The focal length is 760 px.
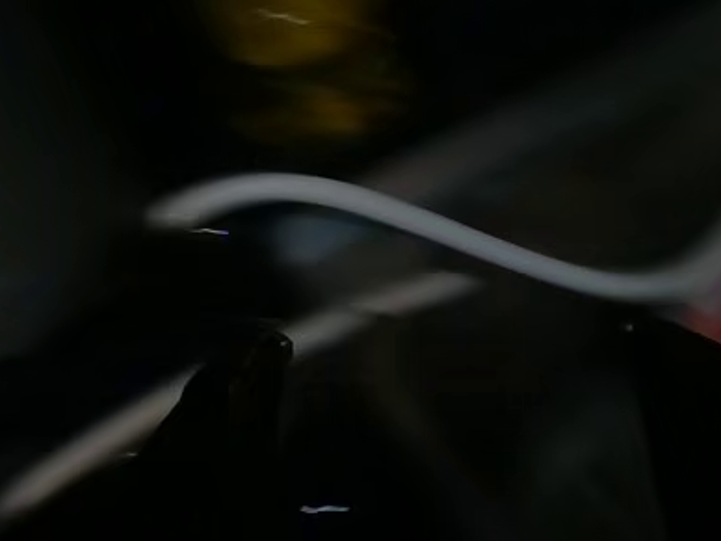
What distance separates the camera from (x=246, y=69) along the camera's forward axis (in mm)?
301

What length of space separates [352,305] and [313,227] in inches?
1.40

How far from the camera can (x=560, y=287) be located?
0.336 metres

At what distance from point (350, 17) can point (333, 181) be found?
0.071 metres

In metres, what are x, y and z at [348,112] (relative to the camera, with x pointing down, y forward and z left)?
(-0.066, 0.316, 0.005)

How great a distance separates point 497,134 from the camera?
1.040 ft

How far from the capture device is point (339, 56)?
30.9cm

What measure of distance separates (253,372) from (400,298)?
0.201 m

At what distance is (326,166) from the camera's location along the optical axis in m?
0.309

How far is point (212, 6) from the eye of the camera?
0.934 feet

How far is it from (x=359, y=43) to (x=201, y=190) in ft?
0.298

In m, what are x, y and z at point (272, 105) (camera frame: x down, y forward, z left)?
(-0.068, 0.310, 0.036)

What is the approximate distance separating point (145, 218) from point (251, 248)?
4.1cm

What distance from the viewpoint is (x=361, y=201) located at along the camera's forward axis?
11.27 inches

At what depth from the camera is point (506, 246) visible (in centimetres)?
30.3

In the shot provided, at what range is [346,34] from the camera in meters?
0.307

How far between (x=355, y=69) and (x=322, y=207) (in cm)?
6.7

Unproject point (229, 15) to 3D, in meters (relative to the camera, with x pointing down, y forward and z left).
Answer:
(-0.098, 0.288, 0.050)
